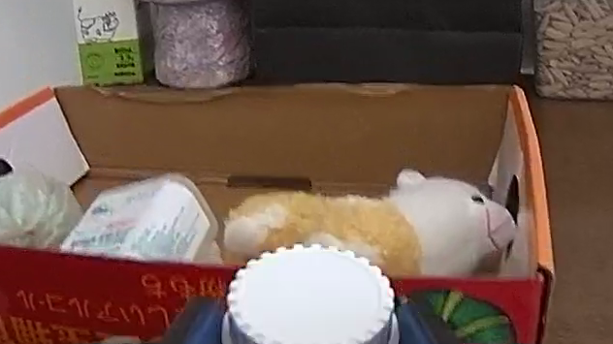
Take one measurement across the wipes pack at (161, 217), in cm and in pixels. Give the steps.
Actual span ≈ 6.5 cm
Edges: (83, 213), (216, 220)
Span in pixels = sqrt((216 - 83)^2 + (220 - 213)^2) = 133 px
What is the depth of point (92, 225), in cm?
32.4
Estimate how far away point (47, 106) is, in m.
0.49
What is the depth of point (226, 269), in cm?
25.2
